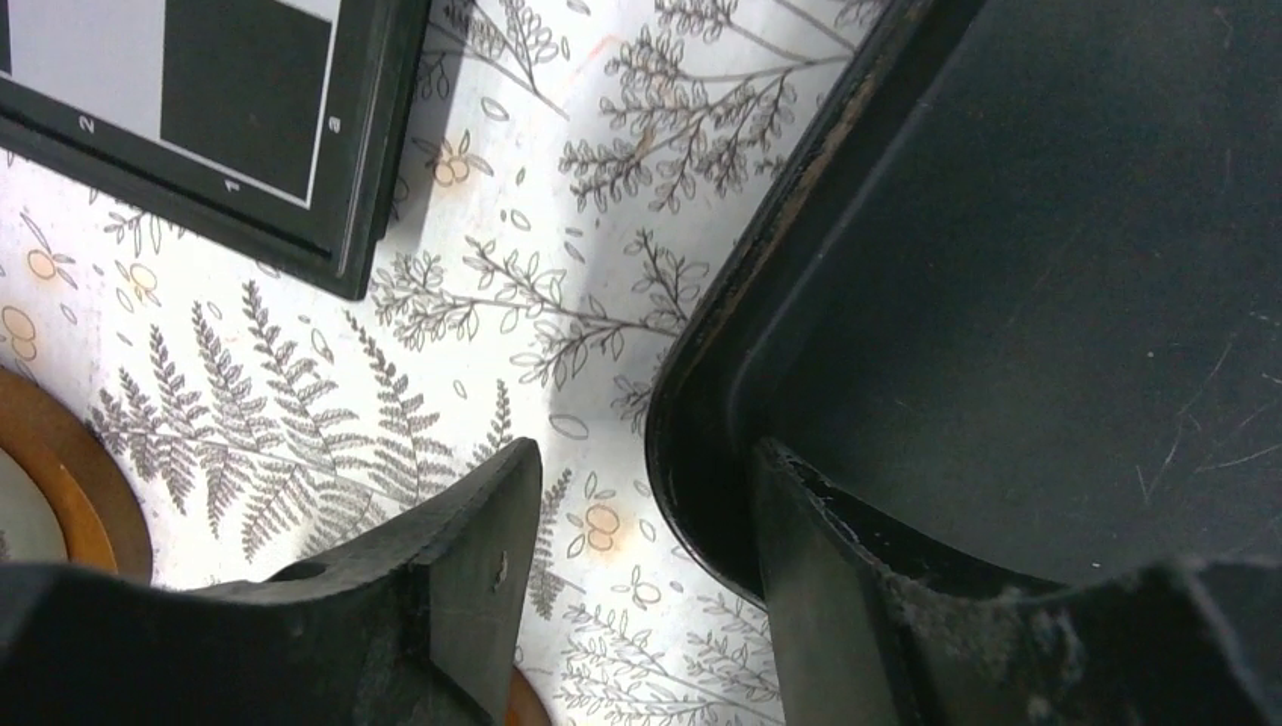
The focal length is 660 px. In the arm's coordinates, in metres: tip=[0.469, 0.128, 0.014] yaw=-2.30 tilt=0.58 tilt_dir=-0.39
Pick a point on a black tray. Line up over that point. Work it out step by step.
Black tray: at (986, 325)
Going straight down, the gripper lands at: (645, 448)
Error right in the image ~ 0.070 m
Error up in the image ~ 0.031 m
Image right, in the arm's axes = (cos(yaw), sin(yaw)) = (cos(-2.30), sin(-2.30)) = (-0.666, -0.746)
Image up, in the arm's axes = (-sin(yaw), cos(yaw)) = (0.746, -0.666)
Move = error right * image right + error up * image up = 0.070 * (-0.666, -0.746) + 0.031 * (0.746, -0.666) = (-0.023, -0.073) m
Goal = tip + move = (0.469, 0.128) + (-0.023, -0.073) = (0.446, 0.055) m
Distance to move = sqrt((-0.023)**2 + (-0.073)**2) = 0.077 m
Already lined up (within 0.02 m)? 0.077 >= 0.02, so no
